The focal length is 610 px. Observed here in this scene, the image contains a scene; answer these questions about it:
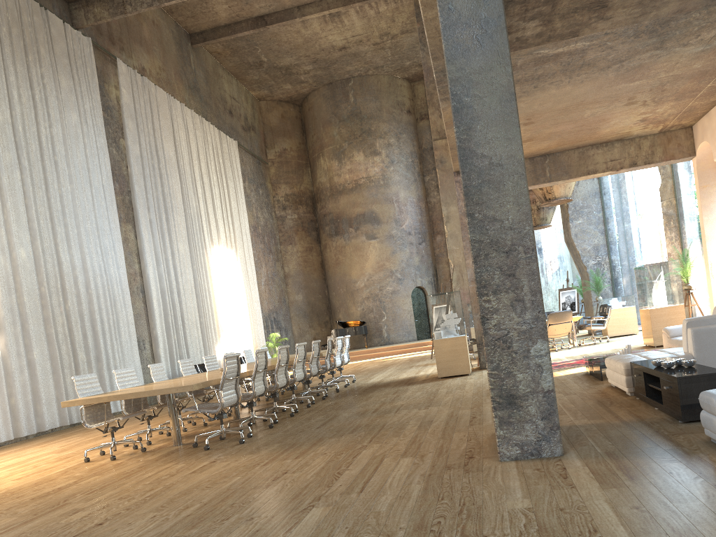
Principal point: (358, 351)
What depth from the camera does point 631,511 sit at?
303 centimetres

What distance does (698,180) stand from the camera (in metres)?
11.1

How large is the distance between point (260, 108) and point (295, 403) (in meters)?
20.5

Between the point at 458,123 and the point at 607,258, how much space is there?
14595 millimetres

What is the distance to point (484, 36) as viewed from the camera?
4257mm

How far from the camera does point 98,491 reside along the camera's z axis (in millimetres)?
5379

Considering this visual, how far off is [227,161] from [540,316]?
1944 centimetres

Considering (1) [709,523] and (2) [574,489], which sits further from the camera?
(2) [574,489]

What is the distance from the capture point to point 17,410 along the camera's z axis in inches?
416

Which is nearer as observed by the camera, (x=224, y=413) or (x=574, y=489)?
(x=574, y=489)

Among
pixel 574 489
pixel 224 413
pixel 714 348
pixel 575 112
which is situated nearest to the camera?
pixel 574 489

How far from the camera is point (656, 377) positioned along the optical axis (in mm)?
5780

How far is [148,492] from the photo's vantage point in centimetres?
506

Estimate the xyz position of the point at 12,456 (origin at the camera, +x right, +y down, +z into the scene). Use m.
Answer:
(-4.92, 1.50, 8.74)

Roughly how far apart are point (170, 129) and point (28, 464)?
12.7 meters

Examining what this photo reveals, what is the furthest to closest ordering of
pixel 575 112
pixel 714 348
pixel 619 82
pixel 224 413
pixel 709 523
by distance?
pixel 575 112 → pixel 619 82 → pixel 224 413 → pixel 714 348 → pixel 709 523

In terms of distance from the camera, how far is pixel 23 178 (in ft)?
37.8

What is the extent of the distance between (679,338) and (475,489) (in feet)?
19.4

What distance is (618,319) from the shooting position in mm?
15577

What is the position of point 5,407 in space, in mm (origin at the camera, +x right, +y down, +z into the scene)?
(-5917, 934, 10308)

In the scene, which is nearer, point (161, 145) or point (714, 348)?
point (714, 348)

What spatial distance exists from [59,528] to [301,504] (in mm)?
1765

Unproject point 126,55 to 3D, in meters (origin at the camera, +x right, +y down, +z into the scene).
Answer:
(-6.07, -7.77, 16.13)
